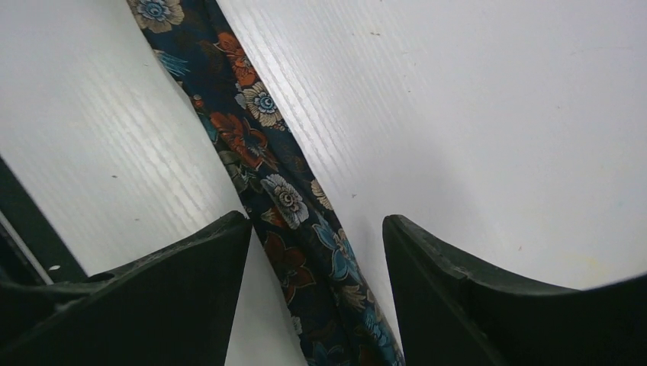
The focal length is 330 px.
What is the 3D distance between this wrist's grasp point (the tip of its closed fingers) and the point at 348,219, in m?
0.04

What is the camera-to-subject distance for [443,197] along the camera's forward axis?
190 millimetres

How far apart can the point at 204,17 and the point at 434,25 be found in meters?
0.12

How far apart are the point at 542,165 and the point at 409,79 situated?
0.10 meters

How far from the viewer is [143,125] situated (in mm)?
164

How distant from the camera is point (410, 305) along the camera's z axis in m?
0.11

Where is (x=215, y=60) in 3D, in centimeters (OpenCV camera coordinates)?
(-5.2, -6.0, 16.2)

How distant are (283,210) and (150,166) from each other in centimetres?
7.1

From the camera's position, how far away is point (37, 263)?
15.8 cm

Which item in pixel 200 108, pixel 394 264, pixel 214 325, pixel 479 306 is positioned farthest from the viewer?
pixel 200 108

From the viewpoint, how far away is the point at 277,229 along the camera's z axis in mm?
165

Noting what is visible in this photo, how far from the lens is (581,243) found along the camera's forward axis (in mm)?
205

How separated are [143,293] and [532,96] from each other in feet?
0.73

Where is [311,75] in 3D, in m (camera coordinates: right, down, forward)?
(-0.005, -0.057, 0.176)

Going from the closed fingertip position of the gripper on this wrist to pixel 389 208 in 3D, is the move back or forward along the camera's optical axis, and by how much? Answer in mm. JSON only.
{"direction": "forward", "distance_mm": 36}

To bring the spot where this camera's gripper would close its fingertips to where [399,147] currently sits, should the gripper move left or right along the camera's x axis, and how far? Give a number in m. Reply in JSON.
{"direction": "right", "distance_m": 0.047}

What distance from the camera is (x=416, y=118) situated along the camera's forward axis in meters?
0.19

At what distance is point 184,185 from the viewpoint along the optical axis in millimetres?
168

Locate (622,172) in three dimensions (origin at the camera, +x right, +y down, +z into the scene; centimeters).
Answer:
(19.4, -0.6, 20.9)

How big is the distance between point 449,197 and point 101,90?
0.19 meters

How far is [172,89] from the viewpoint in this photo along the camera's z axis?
16.6 cm

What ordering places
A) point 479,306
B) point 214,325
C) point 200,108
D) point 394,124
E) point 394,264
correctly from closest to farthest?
point 479,306 → point 214,325 → point 394,264 → point 200,108 → point 394,124

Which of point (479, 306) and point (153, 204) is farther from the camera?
point (153, 204)

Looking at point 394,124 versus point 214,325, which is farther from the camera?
point 394,124

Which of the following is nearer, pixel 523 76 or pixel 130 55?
pixel 130 55

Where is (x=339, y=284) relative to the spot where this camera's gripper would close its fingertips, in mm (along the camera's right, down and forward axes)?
(12, 32, 12)

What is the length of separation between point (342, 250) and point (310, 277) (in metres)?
0.02
